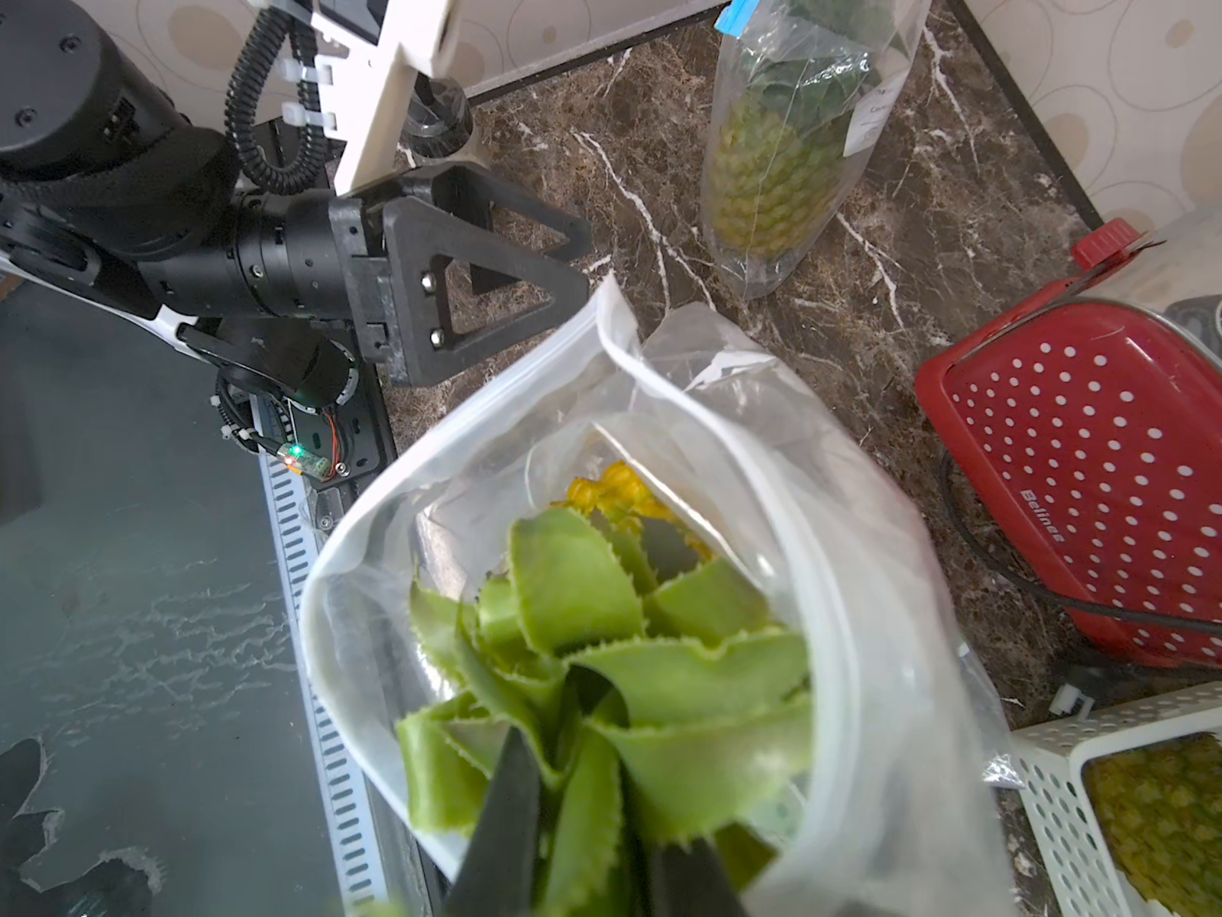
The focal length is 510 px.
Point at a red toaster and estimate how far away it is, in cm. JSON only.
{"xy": [1124, 412], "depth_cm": 30.9}
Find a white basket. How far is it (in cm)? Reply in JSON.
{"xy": [1150, 724], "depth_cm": 33.9}
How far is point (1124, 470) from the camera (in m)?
0.32
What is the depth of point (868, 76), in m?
0.31
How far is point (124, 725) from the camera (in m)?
0.46
